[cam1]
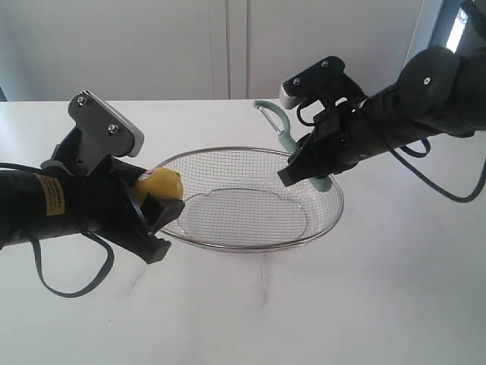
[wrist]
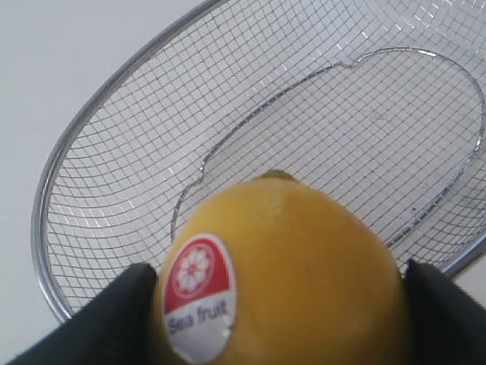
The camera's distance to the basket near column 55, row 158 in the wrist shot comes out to 28.1 cm.
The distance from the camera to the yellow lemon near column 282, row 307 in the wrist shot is 9.1 cm.
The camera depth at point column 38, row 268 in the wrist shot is 25.1 cm.
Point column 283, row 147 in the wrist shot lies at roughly 33.2 cm from the camera.
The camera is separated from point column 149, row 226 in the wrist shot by 32.2 cm.
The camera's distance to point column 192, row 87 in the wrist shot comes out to 33.8 cm.
